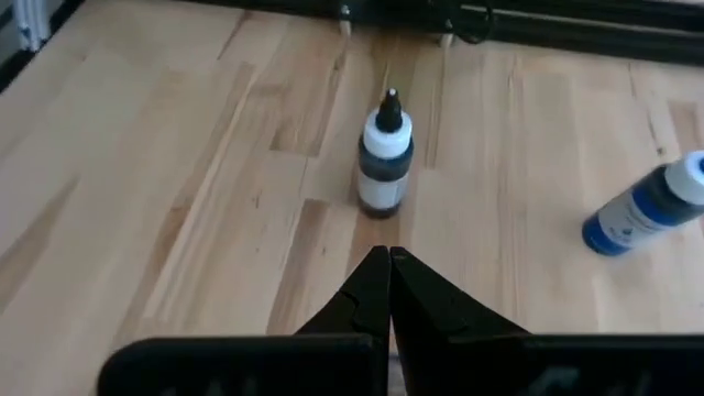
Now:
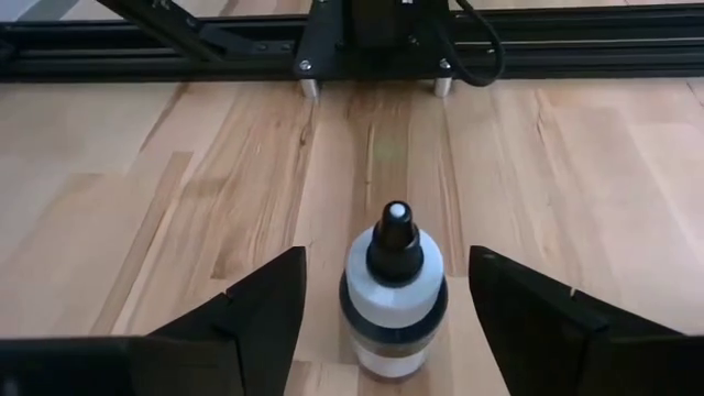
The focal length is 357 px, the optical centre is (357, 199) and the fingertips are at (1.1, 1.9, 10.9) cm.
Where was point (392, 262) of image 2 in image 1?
[387, 116]
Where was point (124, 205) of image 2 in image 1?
[209, 95]
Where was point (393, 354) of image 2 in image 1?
[383, 177]
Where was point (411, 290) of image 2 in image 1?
[396, 137]
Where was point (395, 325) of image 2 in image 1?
[386, 155]
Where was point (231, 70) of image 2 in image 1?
[284, 5]
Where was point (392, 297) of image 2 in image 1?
[386, 139]
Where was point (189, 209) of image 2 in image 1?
[254, 103]
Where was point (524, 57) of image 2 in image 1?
[508, 25]
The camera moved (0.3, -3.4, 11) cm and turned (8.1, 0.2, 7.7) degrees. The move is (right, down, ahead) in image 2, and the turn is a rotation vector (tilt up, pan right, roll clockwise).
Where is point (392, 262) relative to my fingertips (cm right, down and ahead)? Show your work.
Match in image 1: (387, 116)
Lens distortion: small
With the camera's turn undone = (387, 116) rotated by (-8.1, -0.2, -7.7) degrees = (377, 165)
Disparity in y = 165 - 262 = -97 px
Pixels from centre = 165 - 199 = -34 px
Depth = (focal length · move down - pixels from centre · move ahead) / disparity = (357 · (-3.4) - (-34) · 11) / (-97) = (-1213.8 - (-374)) / (-97) = -839.8 / (-97) = 8.7 cm
Right of the camera = (x - centre x) · depth / focal length = (392 - 357) · 8.7 / 357 = 0.9 cm
Down from the camera = (y - centre y) · depth / focal length = (262 - 199) · 8.7 / 357 = 1.5 cm
Offset = (right, down, depth) - fingertips = (0.9, 1.5, 8.7) - (1.1, 1.9, 10.9) = (-0.2, -0.4, -2.2) cm
Between the fingers? maybe
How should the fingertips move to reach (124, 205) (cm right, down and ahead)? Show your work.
Match in image 1: (209, 95)
Lens distortion: small
With the camera's turn undone = (209, 95) rotated by (-8.1, -0.2, -7.7) degrees = (203, 168)
Disparity in x = 203 - 124 = 79 px
Pixels from centre = 203 - 357 = -154 px
Depth = (focal length · move right - pixels from centre · move ahead) / disparity = (357 · 0.3 - (-154) · 11) / 79 = (107.1 - (-1694)) / 79 = 1801.1 / 79 = 22.8 cm
Right of the camera ≈ -15.1 cm
Down from the camera ≈ 0.4 cm
Offset = (right, down, depth) - fingertips = (-15.1, 0.4, 22.8) - (1.1, 1.9, 10.9) = (-16.2, -1.5, 11.9) cm
Between the fingers? no
